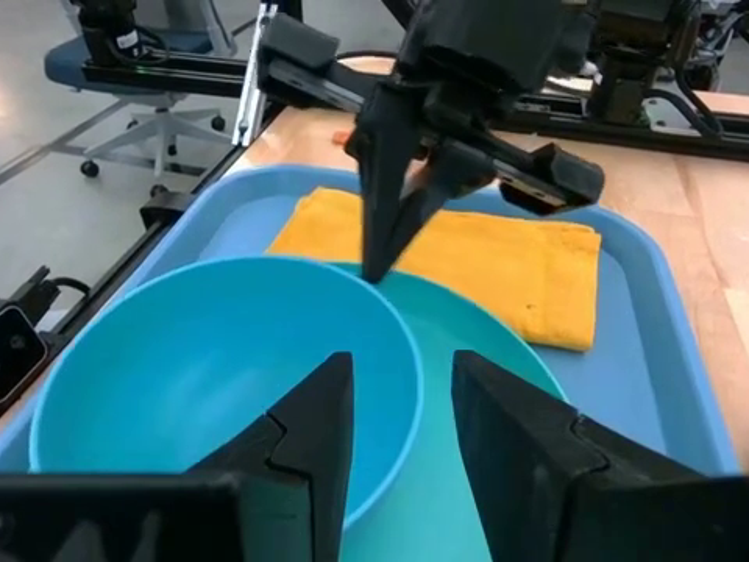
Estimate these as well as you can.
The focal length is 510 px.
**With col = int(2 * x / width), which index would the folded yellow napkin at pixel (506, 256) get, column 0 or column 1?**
column 1

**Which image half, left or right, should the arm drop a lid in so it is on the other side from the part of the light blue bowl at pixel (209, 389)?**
right

